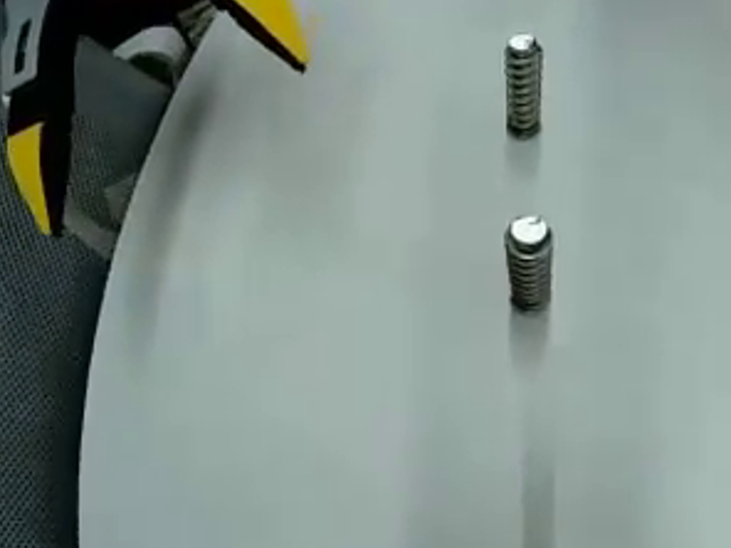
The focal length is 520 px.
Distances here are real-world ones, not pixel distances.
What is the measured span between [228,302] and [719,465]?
231 mm

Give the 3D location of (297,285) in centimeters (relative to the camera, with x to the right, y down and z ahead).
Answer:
(-3.2, 0.4, 24.4)

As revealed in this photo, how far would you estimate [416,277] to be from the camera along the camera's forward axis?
8.93 inches

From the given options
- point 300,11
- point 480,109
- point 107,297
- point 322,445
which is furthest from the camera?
point 300,11

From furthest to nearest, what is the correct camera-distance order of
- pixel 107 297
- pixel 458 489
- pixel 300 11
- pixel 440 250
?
pixel 300 11, pixel 107 297, pixel 440 250, pixel 458 489

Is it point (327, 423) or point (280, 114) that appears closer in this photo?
point (327, 423)

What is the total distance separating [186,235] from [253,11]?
13.7 centimetres

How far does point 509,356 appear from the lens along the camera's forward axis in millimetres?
200

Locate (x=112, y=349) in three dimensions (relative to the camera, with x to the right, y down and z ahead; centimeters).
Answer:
(-14.5, 3.2, 27.0)

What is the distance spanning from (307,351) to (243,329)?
0.04 metres

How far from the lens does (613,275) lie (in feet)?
0.66

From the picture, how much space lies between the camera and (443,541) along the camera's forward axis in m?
0.18

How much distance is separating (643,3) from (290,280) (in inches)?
10.61

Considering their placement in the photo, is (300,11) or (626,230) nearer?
(626,230)

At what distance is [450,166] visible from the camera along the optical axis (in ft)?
0.81

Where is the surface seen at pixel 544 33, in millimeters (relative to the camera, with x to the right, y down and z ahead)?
(92, -147, 276)

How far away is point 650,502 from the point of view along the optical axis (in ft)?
0.52

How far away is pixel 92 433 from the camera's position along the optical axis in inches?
9.98

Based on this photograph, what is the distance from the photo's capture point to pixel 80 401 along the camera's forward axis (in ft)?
0.95

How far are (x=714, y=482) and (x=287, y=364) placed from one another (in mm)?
186

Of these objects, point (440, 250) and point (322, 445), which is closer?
point (322, 445)

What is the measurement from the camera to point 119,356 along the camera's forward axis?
10.45 inches

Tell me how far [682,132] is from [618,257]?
0.09 metres
